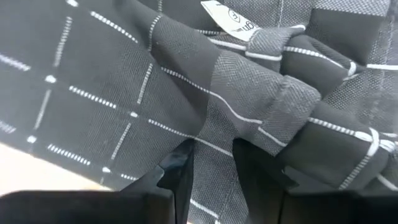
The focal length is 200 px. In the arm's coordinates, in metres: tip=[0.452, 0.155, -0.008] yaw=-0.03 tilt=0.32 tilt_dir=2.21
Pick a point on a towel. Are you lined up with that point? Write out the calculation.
Towel: at (211, 140)
Spot straight below the gripper: (216, 146)
Gap right in the image ≈ -0.003 m
Gap up in the image ≈ 0.003 m
Image right, in the arm's axes = (cos(yaw), sin(yaw)) = (cos(-0.03), sin(-0.03)) = (1.000, -0.030)
Image up, in the arm's axes = (-sin(yaw), cos(yaw)) = (0.030, 1.000)
Move = gap right × image right + gap up × image up = -0.003 × (1.000, -0.030) + 0.003 × (0.030, 1.000) = (-0.003, 0.003) m
New position = tip + move = (0.452, 0.155) + (-0.003, 0.003) = (0.449, 0.158) m
Length of the move = √((-0.003)² + 0.003²) = 0.004 m
Lined up (within 0.02 m)? 0.004 < 0.02, so yes
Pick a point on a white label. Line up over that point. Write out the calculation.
White label: at (233, 22)
Spot straight below the gripper: (216, 146)
Gap right in the image ≈ 0.007 m
Gap up in the image ≈ 0.063 m
Image right, in the arm's axes = (cos(yaw), sin(yaw)) = (cos(-0.03), sin(-0.03)) = (1.000, -0.030)
Image up, in the arm's axes = (-sin(yaw), cos(yaw)) = (0.030, 1.000)
Move = gap right × image right + gap up × image up = 0.007 × (1.000, -0.030) + 0.063 × (0.030, 1.000) = (0.009, 0.063) m
New position = tip + move = (0.452, 0.155) + (0.009, 0.063) = (0.461, 0.218) m
Length of the move = √(0.009² + 0.063²) = 0.064 m
Lined up to begin with (within 0.02 m)? 0.064 ≥ 0.02, so no
